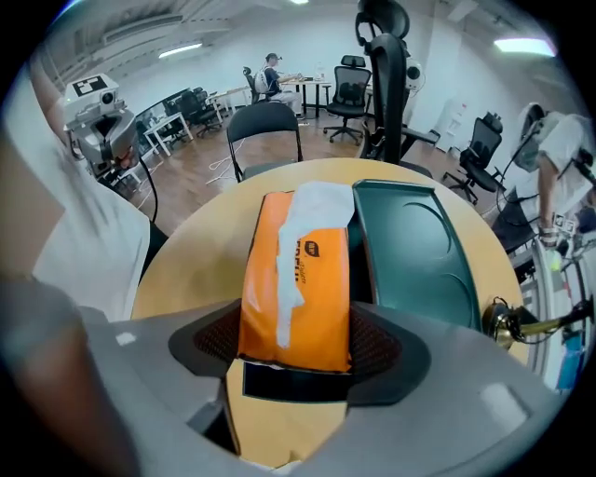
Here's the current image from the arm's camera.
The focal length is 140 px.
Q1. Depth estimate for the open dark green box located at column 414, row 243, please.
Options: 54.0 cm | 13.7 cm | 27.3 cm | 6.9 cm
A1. 13.7 cm

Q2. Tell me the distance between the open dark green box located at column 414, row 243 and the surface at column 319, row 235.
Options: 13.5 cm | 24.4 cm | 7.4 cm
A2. 13.5 cm

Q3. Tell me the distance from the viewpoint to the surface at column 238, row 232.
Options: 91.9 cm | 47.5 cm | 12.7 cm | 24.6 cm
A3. 24.6 cm

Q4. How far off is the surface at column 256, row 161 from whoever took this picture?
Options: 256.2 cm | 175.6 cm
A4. 175.6 cm

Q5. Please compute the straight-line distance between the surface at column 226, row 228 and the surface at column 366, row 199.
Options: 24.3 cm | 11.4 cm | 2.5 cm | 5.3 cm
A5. 24.3 cm

